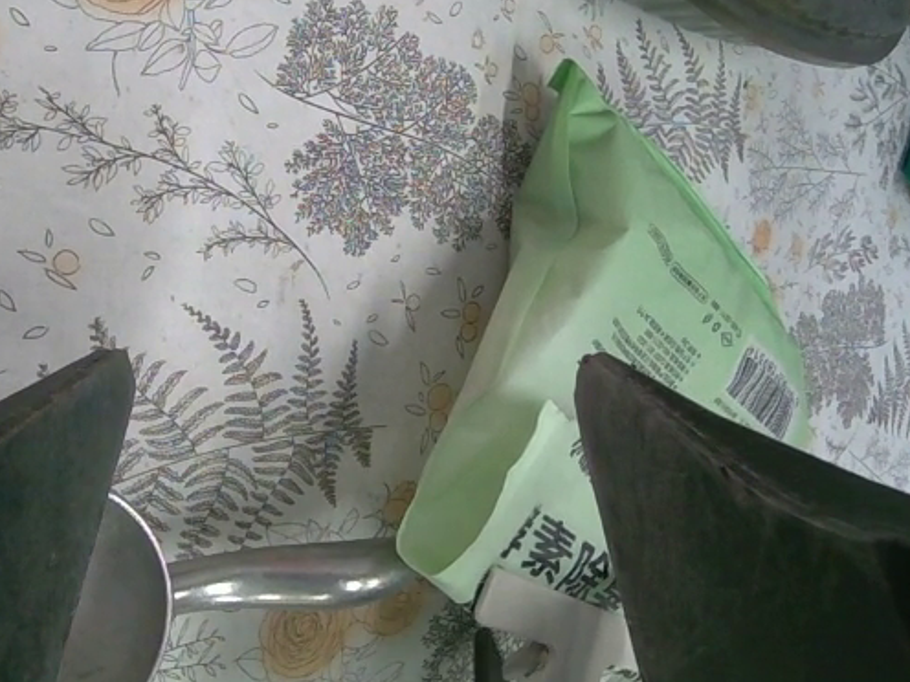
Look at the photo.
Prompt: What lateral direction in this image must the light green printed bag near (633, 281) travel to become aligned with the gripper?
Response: Left.

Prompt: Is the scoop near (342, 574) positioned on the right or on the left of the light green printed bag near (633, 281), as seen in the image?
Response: Left.

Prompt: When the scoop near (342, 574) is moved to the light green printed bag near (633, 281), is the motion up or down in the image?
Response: Up.

